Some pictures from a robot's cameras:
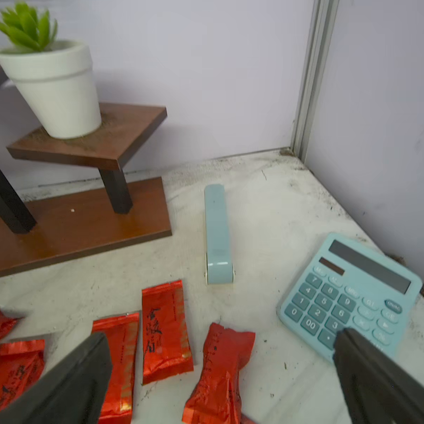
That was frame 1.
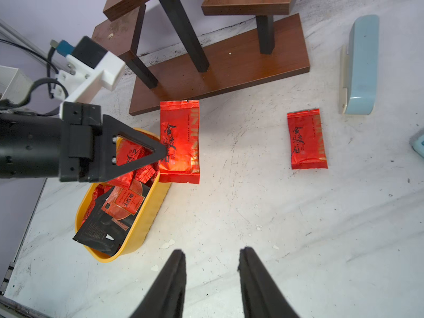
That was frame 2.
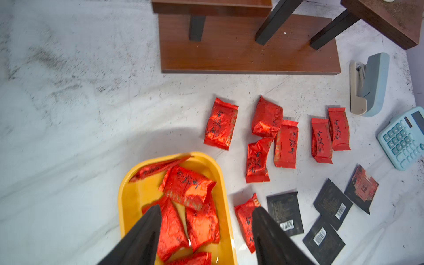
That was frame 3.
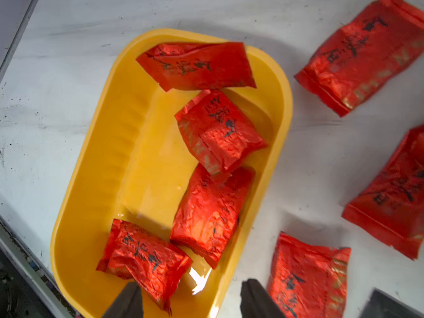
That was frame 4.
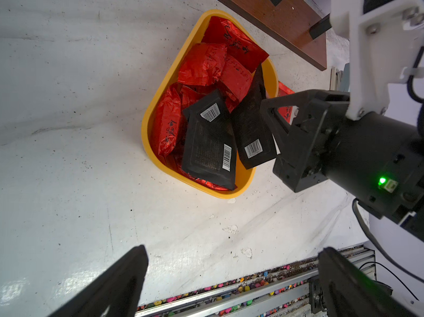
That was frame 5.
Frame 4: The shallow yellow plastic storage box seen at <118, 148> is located 17.7 centimetres from the end effector's fingertips.
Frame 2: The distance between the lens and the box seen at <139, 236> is 35.0 centimetres.
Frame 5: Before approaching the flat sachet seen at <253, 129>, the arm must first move 2.4 centimetres right and 1.2 centimetres up.
